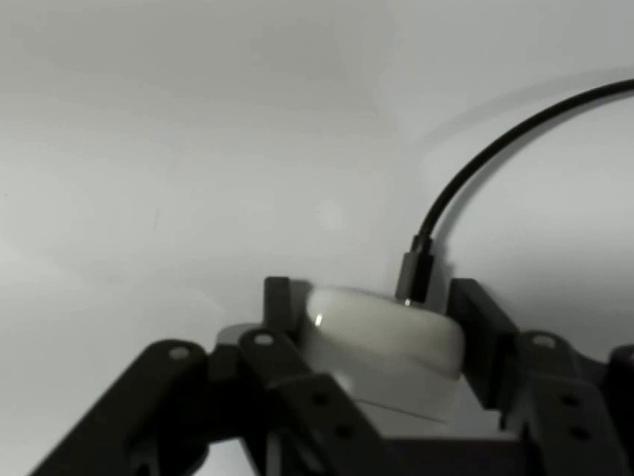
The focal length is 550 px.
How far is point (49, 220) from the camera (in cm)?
17.2
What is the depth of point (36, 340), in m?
0.17
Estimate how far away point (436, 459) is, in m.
0.09
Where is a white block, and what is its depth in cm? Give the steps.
Location: (387, 345)
Edge pixels: (306, 332), (462, 372)
Span in the image = sqrt((462 - 306)^2 + (372 - 332)^2) = 161 px
Actual span: about 4.4 cm
Depth = focal length * actual span / span in the image = 550 * 4.4 / 161 = 15.0 cm
